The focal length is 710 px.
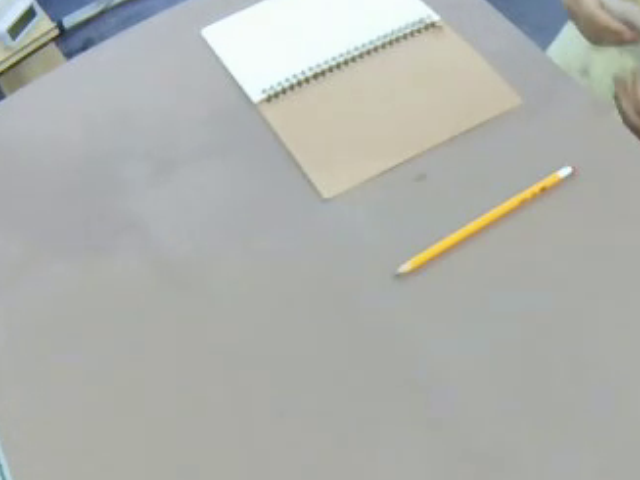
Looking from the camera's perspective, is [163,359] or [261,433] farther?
[163,359]

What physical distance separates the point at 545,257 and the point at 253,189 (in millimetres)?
249

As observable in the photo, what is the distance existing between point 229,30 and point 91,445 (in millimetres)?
447

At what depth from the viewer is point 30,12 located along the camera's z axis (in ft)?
5.908

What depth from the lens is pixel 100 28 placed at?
2335mm

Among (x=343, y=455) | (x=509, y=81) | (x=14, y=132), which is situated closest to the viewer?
(x=343, y=455)

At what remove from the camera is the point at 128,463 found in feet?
1.597

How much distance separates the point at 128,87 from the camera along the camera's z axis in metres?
0.711

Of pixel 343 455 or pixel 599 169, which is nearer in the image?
pixel 343 455

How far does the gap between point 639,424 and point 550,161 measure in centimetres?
24.0

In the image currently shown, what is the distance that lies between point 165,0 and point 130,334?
6.758ft

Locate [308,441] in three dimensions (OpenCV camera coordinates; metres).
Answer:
(-0.010, 0.138, 0.477)

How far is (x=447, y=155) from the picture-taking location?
600mm

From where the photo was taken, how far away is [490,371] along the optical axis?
1.596 feet

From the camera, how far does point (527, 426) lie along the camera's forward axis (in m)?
0.459

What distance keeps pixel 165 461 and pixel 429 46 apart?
1.488 feet

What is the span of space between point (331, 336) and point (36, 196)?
1.082 feet

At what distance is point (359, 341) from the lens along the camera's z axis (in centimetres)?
51.4

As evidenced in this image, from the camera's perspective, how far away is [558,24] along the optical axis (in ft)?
6.483

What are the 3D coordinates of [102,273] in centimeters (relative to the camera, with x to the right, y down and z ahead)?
(-18.4, 2.4, 58.4)

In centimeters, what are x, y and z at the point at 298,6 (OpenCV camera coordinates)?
(-2.8, -25.1, 74.1)

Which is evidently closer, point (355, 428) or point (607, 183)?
point (355, 428)

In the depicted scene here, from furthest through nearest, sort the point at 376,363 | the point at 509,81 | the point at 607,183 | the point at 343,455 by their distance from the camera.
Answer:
1. the point at 509,81
2. the point at 607,183
3. the point at 376,363
4. the point at 343,455
